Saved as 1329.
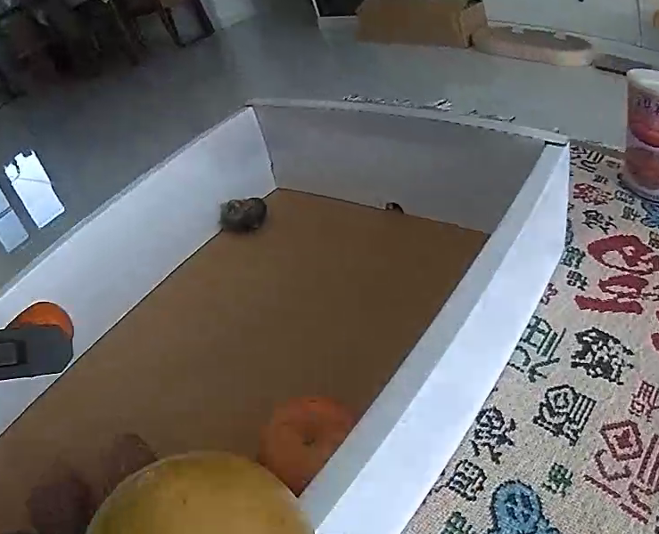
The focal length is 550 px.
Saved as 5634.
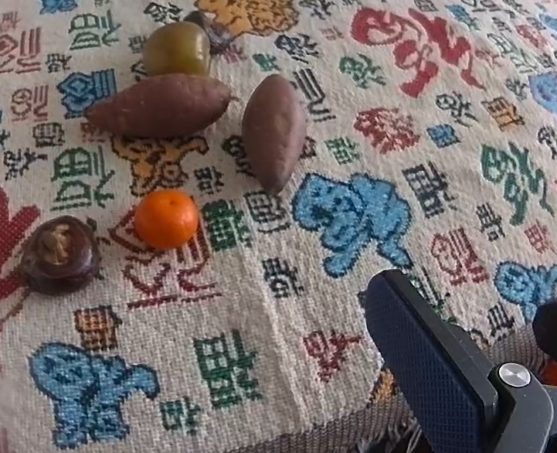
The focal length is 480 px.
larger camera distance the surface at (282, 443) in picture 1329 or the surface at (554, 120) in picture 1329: surface at (554, 120) in picture 1329
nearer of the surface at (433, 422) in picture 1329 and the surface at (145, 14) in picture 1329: surface at (433, 422) in picture 1329
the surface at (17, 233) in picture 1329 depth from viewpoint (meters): 2.00
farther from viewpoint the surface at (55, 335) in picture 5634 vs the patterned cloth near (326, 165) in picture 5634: patterned cloth near (326, 165) in picture 5634
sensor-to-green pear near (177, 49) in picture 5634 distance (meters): 0.29
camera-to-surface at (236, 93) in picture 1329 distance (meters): 2.68
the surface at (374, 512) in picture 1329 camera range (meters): 0.22
